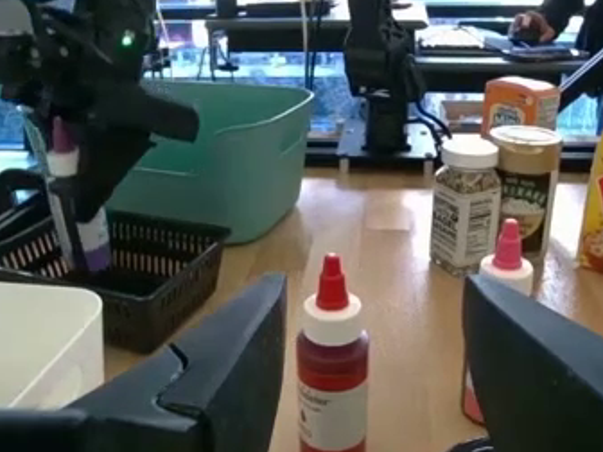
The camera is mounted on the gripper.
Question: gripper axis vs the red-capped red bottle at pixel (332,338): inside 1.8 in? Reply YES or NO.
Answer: NO

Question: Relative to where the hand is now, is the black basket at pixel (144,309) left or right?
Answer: Hmm, left.

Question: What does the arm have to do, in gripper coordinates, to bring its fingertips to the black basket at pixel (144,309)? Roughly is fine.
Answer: The fingertips will meet the black basket at pixel (144,309) after a gripper-frame move of 5 in left, 5 in down and 9 in forward.

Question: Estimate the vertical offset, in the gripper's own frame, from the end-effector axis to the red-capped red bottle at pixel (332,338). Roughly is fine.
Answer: The TCP, moving up or down in the gripper frame to center on the red-capped red bottle at pixel (332,338), needs to go 4 in down.

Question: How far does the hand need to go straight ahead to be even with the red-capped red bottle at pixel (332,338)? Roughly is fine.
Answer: The red-capped red bottle at pixel (332,338) is 5 in ahead.

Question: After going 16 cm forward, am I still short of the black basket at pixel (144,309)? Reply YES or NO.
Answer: YES

